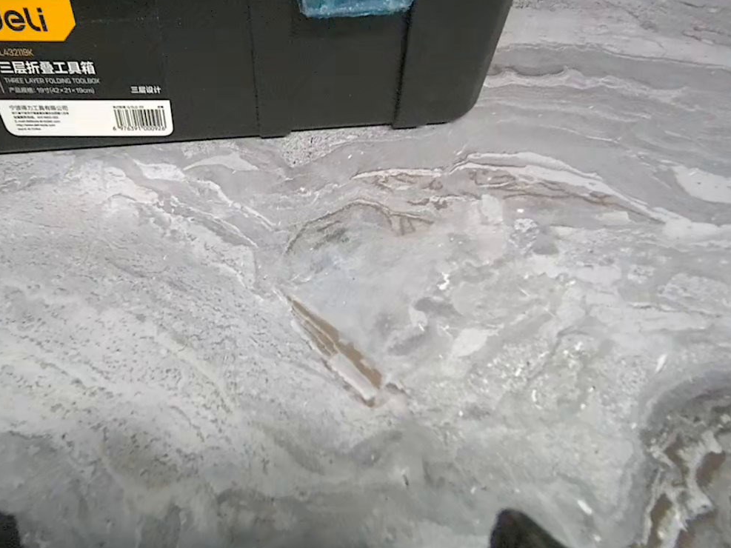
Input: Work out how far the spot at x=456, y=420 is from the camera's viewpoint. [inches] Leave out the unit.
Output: 6.9
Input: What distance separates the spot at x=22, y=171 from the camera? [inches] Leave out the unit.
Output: 8.8
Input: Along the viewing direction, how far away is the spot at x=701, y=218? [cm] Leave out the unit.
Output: 24.7
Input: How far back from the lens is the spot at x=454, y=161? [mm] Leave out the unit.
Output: 257
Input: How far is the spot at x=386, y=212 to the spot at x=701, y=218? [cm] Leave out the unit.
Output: 13.1
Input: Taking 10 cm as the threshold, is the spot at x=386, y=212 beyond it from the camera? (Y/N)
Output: Y
